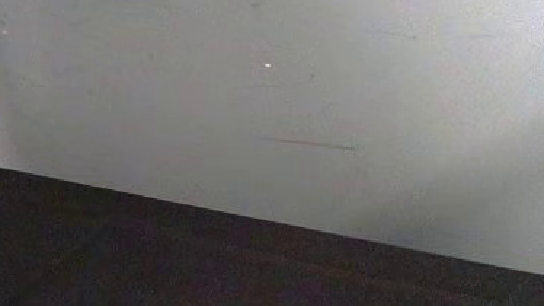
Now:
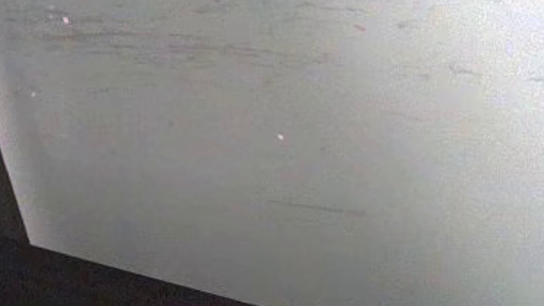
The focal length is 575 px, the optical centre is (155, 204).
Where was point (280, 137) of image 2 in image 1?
[267, 66]
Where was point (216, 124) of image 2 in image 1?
[198, 55]
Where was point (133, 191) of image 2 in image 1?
[110, 134]
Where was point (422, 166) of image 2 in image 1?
[419, 91]
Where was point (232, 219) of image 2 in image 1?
[215, 159]
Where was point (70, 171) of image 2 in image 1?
[44, 115]
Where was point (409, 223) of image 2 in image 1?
[403, 155]
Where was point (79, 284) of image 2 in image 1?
[46, 199]
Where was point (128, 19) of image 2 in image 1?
out of view
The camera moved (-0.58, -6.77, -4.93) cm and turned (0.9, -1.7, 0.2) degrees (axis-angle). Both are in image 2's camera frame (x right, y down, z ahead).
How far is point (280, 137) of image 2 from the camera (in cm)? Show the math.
Same point in image 1: (267, 66)
Lens distortion: small
Corrected for the turn = (267, 66) rotated by (-0.9, 1.7, -0.2) degrees = (284, 74)
Shift in y = 74 − 137 = -63 px
Pixels from centre = 74 − 204 = -130 px
Depth = (focal length × move down − pixels from centre × move ahead) / shift = (575 × (-6.77) − (-130) × (-4.93)) / (-63) = (-3892.75 − 640.9) / (-63) = -4533.65 / (-63) = 72.0 cm
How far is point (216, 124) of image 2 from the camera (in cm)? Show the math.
Same point in image 1: (198, 55)
Lens distortion: small
Corrected for the turn = (198, 55) rotated by (-0.9, 1.7, -0.2) degrees = (214, 64)
Shift in y = 64 − 124 = -60 px
Pixels from centre = 64 − 204 = -140 px
Depth = (focal length × move down − pixels from centre × move ahead) / shift = (575 × (-6.77) − (-140) × (-4.93)) / (-60) = (-3892.75 − 690.2) / (-60) = -4582.95 / (-60) = 76.4 cm
